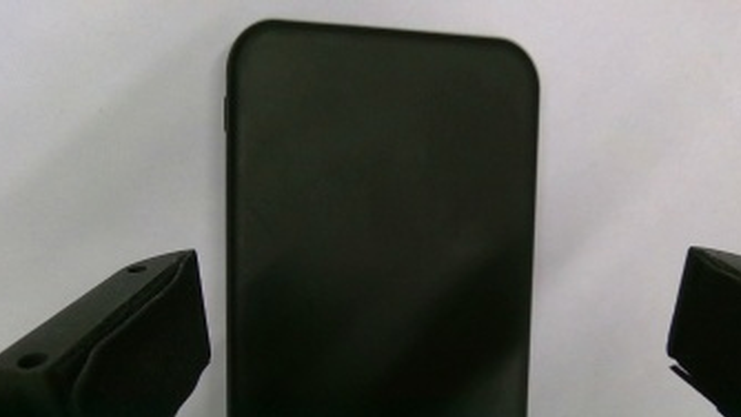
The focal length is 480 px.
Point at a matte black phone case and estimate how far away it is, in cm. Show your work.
Position in the image: (382, 116)
Endpoints: (229, 277), (531, 277)
Size in the image = 531 - 229 = 302 px
Real size ≈ 7.7 cm
Distance from the camera = focal length * real size / size in the image = 480 * 7.7 / 302 = 12.2 cm
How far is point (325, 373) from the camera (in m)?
0.121
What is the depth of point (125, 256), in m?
0.121
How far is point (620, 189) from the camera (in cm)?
13.9
